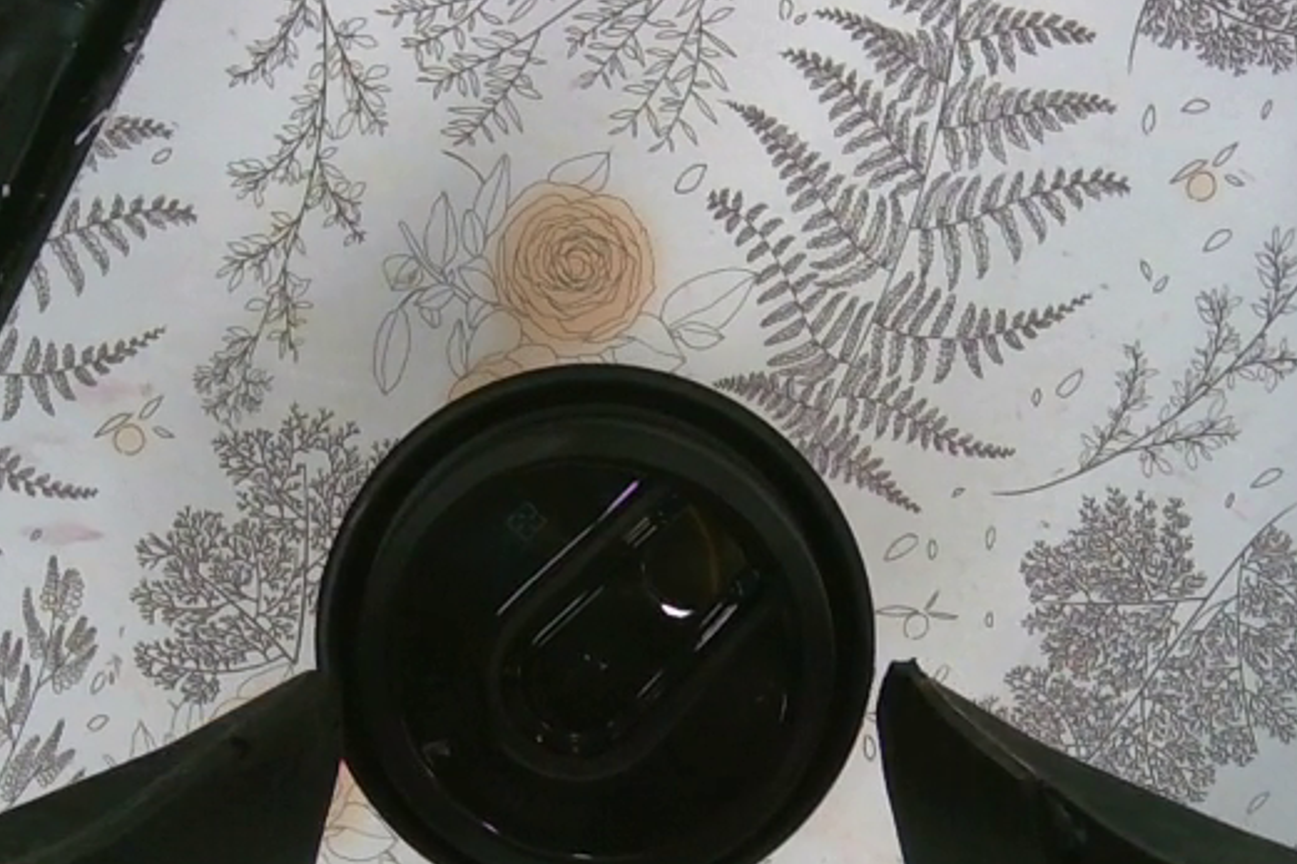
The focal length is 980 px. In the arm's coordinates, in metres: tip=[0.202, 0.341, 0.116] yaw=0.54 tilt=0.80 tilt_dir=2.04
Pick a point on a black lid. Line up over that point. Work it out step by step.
Black lid: pixel (598, 606)
Where the gripper would land: (609, 694)
Offset right in the image ≈ -0.002 m
Offset up in the image ≈ 0.014 m
Image right, in the arm's axes = (cos(yaw), sin(yaw)) = (cos(0.54), sin(0.54)) = (0.858, 0.514)
Image up, in the arm's axes = (-sin(yaw), cos(yaw)) = (-0.514, 0.858)
Move = offset right × image right + offset up × image up = -0.002 × (0.858, 0.514) + 0.014 × (-0.514, 0.858) = (-0.009, 0.011) m
Goal = tip + move = (0.202, 0.341) + (-0.009, 0.011) = (0.193, 0.352) m
Length of the move = √((-0.009)² + 0.011²) = 0.014 m
Lined up to begin with (within 0.02 m)? 0.014 < 0.02, so yes
